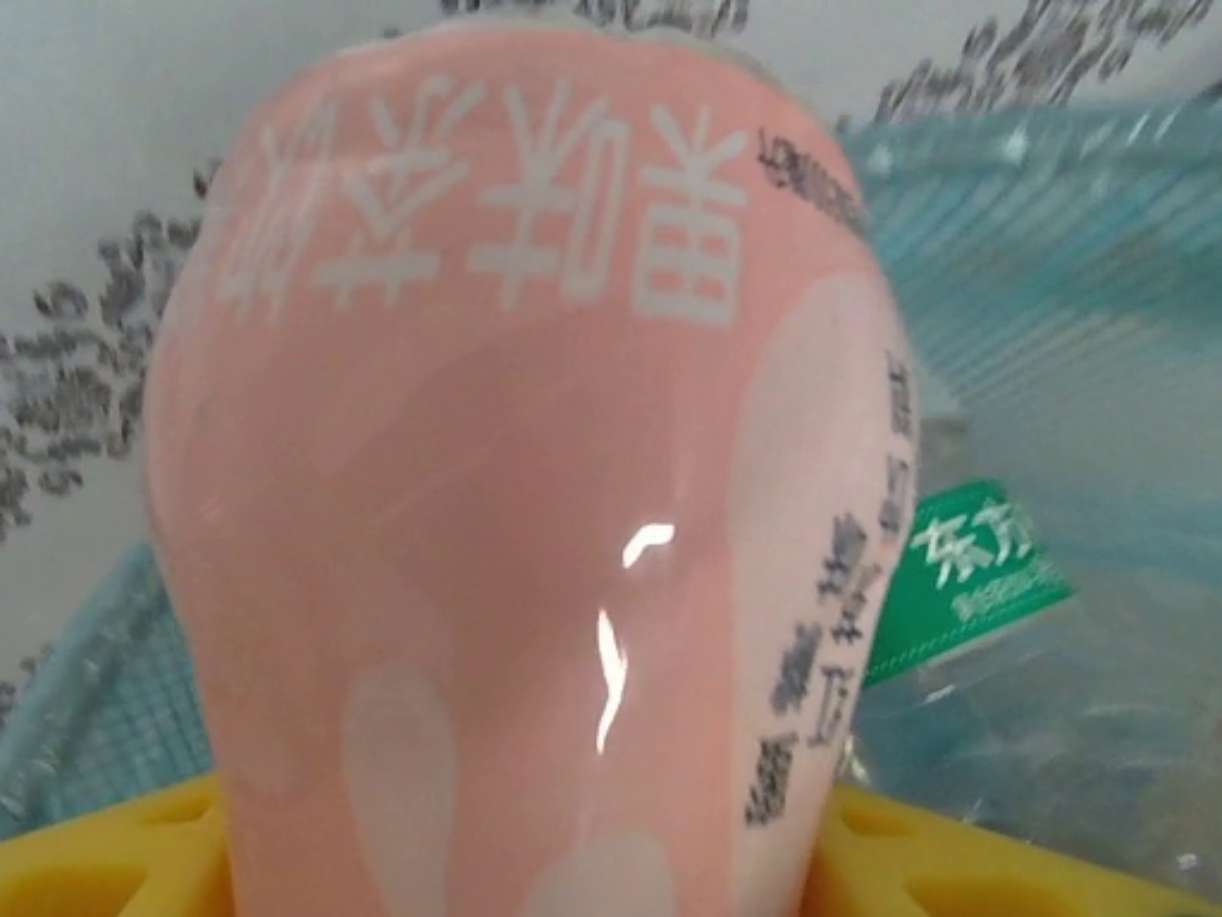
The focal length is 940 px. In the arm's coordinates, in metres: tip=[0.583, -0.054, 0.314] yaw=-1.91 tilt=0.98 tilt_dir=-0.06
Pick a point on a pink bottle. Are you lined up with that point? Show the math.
Pink bottle: pixel (533, 414)
Spot straight below the gripper: (529, 818)
Gap right in the image ≈ 0.018 m
Gap up in the image ≈ 0.018 m
Image right, in the arm's axes = (cos(yaw), sin(yaw)) = (cos(-1.91), sin(-1.91)) = (-0.333, -0.943)
Image up, in the arm's axes = (-sin(yaw), cos(yaw)) = (0.943, -0.333)
Move = gap right · image right + gap up · image up = 0.018 · (-0.333, -0.943) + 0.018 · (0.943, -0.333) = (0.011, -0.023) m
Target = tip + move = (0.583, -0.054) + (0.011, -0.023) = (0.594, -0.077) m
Distance to move = √(0.011² + (-0.023)²) = 0.025 m
Lined up (within 0.02 m)? 0.025 ≥ 0.02, so no
